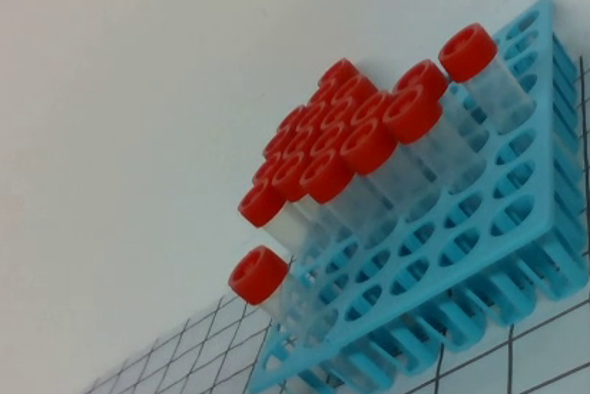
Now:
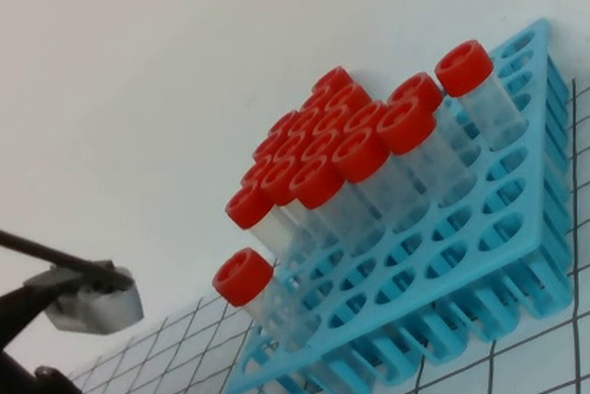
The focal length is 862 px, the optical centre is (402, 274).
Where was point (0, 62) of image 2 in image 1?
[9, 74]
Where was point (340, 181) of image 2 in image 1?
[349, 174]
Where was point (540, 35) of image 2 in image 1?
[544, 14]
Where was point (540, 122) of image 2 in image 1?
[548, 103]
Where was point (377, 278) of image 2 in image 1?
[392, 269]
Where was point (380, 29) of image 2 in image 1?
[382, 18]
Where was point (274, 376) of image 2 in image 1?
[295, 371]
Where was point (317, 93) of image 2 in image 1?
[323, 87]
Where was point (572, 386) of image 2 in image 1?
out of view
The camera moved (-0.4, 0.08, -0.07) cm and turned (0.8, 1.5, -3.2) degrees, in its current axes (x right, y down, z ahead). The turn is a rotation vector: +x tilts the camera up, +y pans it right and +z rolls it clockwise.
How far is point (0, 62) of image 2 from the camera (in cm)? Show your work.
Match in image 1: (9, 74)
Lens distortion: small
Without the rotation = (9, 74) rotated by (-0.8, -1.5, 3.2) degrees = (-6, 62)
Disparity in x = -6 − 0 = -6 px, too small to triangulate
Depth by eye ≈ 64.6 cm
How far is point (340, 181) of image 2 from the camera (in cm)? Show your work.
Match in image 1: (349, 174)
Lens distortion: small
Without the rotation = (349, 174) rotated by (-0.8, -1.5, 3.2) degrees = (332, 183)
Disparity in x = 332 − 340 = -8 px, too small to triangulate
Depth by eye ≈ 45.3 cm
